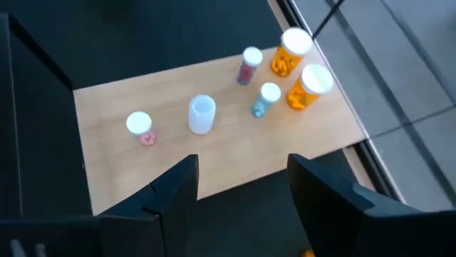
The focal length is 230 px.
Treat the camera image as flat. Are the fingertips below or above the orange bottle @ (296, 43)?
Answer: below
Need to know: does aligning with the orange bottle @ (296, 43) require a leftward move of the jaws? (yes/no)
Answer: no
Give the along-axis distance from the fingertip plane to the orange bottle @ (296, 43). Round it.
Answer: 10 inches
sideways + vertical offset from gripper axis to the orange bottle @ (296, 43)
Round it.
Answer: right: 3 inches and up: 2 inches
